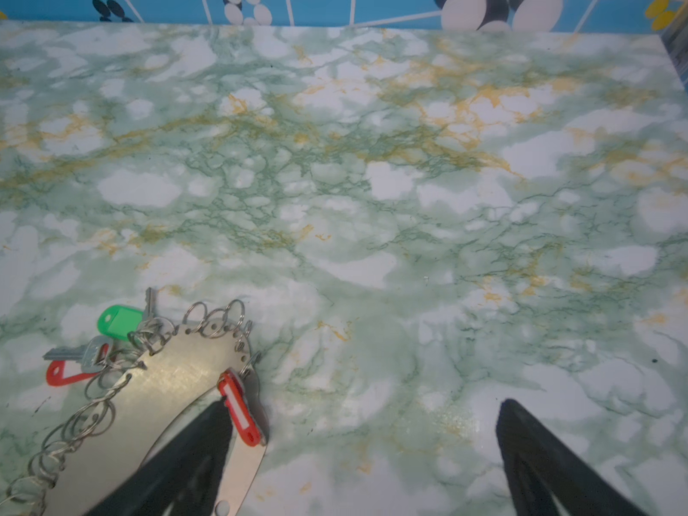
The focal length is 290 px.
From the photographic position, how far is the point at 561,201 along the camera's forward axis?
24.4 centimetres

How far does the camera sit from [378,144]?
0.939 ft

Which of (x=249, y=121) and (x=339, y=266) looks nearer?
(x=339, y=266)

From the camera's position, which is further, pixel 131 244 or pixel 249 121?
pixel 249 121

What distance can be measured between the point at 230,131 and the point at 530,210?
302mm

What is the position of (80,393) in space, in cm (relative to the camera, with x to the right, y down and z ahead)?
(-19.0, 9.1, 22.6)

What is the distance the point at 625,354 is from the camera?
19.6cm

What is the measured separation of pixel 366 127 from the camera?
29.5cm

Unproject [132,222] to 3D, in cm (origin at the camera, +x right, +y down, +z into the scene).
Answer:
(-19.3, -3.1, 27.8)

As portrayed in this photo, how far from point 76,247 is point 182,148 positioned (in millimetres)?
126

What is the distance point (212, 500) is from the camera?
0.087 metres

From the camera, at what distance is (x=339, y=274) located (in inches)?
9.41

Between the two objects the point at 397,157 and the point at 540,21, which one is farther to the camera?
the point at 540,21

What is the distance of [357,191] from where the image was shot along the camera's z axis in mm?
268

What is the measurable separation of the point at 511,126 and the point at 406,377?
9.83 inches

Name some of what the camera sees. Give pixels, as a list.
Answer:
- keyring (177, 370)

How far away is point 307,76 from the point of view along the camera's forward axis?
33.2cm

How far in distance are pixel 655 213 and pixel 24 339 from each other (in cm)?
52.5
